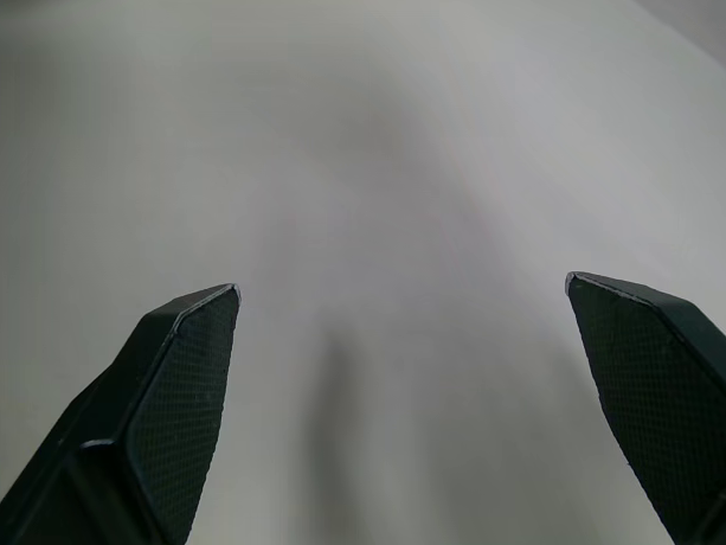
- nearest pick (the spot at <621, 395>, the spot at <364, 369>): spot at <621, 395>
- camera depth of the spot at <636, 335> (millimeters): 77
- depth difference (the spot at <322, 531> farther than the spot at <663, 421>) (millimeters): 54
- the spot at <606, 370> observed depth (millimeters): 86
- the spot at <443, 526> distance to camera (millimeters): 128
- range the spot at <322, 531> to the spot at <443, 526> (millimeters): 33
